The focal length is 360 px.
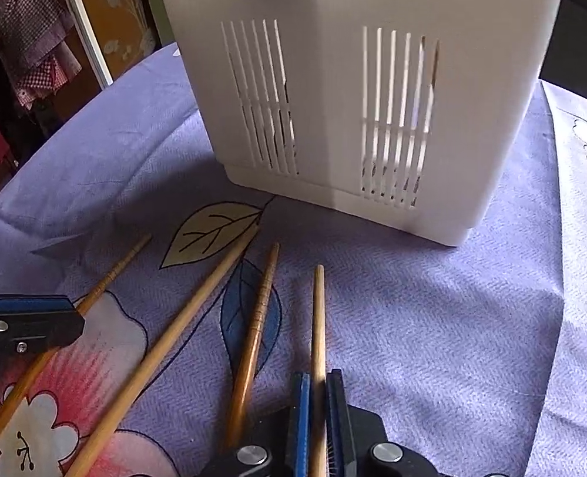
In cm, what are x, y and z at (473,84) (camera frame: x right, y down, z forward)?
(5.3, -4.9, 9.3)

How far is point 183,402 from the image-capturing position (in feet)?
0.419

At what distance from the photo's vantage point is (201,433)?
119 millimetres

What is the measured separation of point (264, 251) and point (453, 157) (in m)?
0.093

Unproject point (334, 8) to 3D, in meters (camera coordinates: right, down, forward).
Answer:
(0.011, -0.072, 0.095)

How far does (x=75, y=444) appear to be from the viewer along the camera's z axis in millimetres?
118

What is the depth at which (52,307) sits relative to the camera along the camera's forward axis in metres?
0.138

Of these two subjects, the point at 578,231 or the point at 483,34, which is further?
the point at 578,231

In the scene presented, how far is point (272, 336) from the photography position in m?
0.141

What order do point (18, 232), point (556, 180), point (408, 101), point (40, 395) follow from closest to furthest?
1. point (408, 101)
2. point (40, 395)
3. point (556, 180)
4. point (18, 232)

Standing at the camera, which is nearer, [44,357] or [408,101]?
[408,101]

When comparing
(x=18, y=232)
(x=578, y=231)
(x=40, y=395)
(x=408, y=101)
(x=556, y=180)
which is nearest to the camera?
(x=408, y=101)

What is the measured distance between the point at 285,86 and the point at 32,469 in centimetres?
20.1

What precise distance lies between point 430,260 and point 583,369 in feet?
0.287

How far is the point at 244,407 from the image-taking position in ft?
0.397

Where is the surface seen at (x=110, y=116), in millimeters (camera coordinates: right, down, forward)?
(-167, -118, 291)

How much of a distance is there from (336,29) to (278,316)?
111 millimetres

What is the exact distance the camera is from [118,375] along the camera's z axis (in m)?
0.137

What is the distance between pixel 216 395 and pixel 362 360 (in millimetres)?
58

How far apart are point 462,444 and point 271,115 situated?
14.8 cm

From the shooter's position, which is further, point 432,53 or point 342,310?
point 342,310

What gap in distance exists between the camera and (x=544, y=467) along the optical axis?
0.090 m

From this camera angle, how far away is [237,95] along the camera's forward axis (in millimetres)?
144
